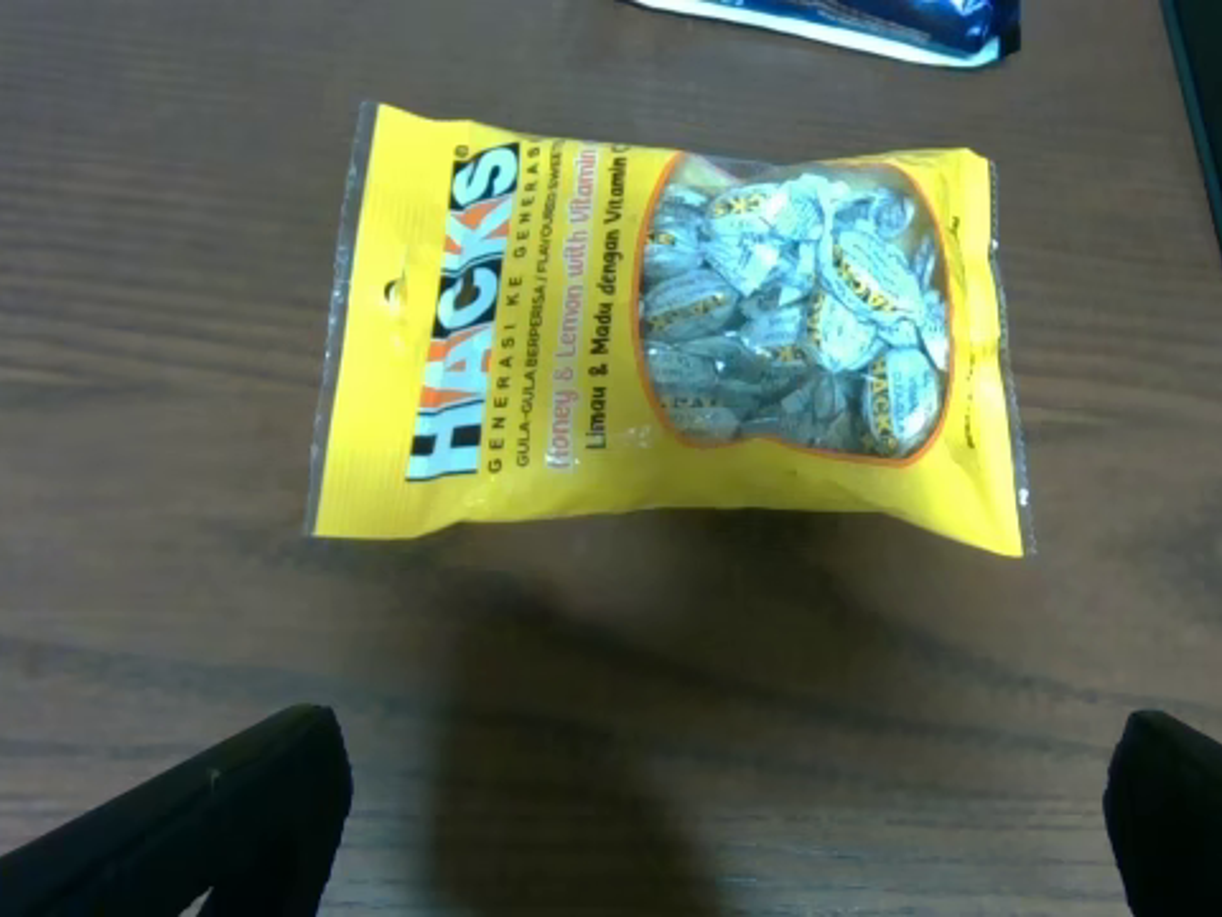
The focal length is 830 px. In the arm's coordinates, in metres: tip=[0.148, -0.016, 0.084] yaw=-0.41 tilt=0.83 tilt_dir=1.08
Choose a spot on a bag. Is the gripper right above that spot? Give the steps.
Bag: at (650, 329)
Going straight down, the gripper lands at: (676, 765)
Error right in the picture: about -0.010 m
Error up in the picture: about 0.091 m
Picture right, in the arm's axes = (cos(yaw), sin(yaw)) = (cos(-0.41), sin(-0.41)) = (0.917, -0.399)
Picture up, in the arm's axes = (-sin(yaw), cos(yaw)) = (0.399, 0.917)
Move = error right * picture right + error up * picture up = -0.010 * (0.917, -0.399) + 0.091 * (0.399, 0.917) = (0.027, 0.087) m
Target = tip + move = (0.148, -0.016) + (0.027, 0.087) = (0.175, 0.071) m
Distance to move = sqrt(0.027^2 + 0.087^2) = 0.091 m
Lined up (within 0.02 m)? 0.091 >= 0.02, so no
